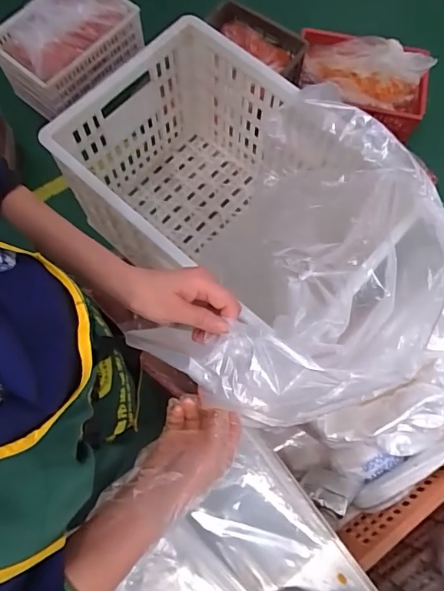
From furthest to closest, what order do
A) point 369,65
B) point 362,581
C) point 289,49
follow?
point 369,65, point 289,49, point 362,581

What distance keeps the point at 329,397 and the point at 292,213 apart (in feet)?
0.939

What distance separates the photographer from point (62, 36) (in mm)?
1546

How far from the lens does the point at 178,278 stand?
46.2 cm

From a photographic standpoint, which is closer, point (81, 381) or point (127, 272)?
point (81, 381)

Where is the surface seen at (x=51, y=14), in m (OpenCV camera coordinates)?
(-0.559, -0.918, 1.515)

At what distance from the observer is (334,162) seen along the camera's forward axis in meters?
0.692

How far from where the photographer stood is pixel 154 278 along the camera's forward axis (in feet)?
1.522

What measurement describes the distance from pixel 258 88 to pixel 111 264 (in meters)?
0.401

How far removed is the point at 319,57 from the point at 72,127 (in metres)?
1.237

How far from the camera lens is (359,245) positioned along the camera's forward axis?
0.604m

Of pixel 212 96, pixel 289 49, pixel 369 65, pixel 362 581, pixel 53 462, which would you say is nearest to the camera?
pixel 53 462

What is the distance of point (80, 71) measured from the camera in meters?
1.571

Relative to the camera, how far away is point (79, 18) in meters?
1.538

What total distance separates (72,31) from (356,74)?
0.962 m

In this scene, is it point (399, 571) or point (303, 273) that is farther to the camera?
point (399, 571)

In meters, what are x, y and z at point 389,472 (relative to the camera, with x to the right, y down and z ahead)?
(0.303, 0.321, 0.864)

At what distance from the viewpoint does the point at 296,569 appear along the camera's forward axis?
2.043ft

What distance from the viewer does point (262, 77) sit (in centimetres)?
68.1

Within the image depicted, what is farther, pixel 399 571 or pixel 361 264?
pixel 399 571

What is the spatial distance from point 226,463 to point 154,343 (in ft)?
0.503

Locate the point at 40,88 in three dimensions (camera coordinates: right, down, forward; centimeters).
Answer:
(-59.5, -67.8, 152.7)

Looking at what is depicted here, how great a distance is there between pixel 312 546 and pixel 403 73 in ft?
4.691
